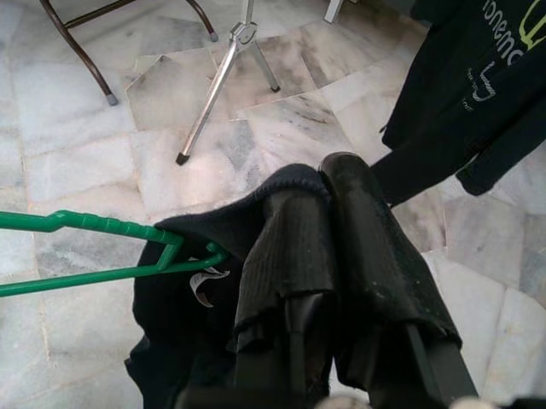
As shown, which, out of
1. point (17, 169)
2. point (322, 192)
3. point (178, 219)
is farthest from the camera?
point (17, 169)

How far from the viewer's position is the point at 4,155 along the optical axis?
0.861m

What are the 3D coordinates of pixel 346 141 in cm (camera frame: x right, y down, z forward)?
(23.6, -19.3, 113.3)

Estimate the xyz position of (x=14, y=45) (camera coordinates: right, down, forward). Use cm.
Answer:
(-77.7, -46.0, 102.7)

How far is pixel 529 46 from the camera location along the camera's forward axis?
0.488 m

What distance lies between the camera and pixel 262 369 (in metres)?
0.070

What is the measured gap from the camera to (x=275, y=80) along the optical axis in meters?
1.121

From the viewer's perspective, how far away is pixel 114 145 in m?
0.938

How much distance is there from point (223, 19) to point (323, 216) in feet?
4.694

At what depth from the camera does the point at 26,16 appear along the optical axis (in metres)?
1.094

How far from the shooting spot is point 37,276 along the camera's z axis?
74.7 centimetres

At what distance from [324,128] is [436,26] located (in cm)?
49.2

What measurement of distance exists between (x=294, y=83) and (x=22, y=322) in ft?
3.362

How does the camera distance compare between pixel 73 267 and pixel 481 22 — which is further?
pixel 73 267

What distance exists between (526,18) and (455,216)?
68.8cm

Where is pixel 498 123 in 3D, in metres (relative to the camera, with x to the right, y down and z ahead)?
(0.350, -0.120, 0.538)

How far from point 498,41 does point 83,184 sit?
3.018 feet

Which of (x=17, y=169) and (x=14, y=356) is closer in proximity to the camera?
(x=14, y=356)

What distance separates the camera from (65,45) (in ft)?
3.509

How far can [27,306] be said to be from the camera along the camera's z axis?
0.716 metres

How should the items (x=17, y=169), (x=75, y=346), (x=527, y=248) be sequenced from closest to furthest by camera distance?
(x=75, y=346)
(x=17, y=169)
(x=527, y=248)

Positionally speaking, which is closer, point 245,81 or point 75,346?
point 75,346

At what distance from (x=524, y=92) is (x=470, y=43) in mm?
158
